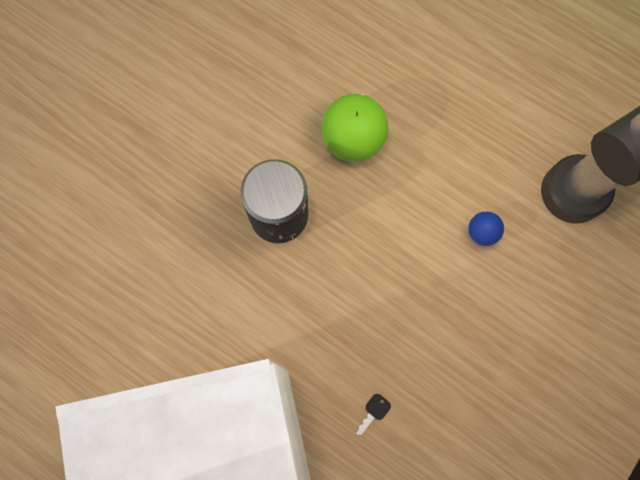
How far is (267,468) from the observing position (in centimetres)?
48.1

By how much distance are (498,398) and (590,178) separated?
10.90 inches

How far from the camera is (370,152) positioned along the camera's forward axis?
786 millimetres

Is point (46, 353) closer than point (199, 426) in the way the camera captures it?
No

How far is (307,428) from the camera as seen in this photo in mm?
762

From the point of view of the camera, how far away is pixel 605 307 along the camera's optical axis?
0.797m

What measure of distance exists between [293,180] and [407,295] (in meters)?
0.209

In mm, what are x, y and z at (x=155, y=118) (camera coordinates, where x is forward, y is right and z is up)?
(846, -215, 159)

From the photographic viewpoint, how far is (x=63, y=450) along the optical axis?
48.2 cm

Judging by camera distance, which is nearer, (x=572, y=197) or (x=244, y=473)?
(x=244, y=473)

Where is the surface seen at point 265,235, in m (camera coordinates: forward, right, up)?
(0.775, -0.065, 0.005)

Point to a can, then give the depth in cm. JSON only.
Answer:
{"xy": [275, 200], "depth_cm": 70.9}

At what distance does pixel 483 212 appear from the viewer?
788 millimetres

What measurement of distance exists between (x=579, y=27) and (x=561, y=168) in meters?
0.223

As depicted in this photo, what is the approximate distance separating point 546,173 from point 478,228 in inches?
5.14

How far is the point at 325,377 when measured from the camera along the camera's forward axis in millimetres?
775

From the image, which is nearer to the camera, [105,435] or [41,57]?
[105,435]

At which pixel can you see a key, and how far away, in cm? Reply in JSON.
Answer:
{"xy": [375, 411], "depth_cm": 76.4}

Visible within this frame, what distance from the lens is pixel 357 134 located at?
30.19 inches
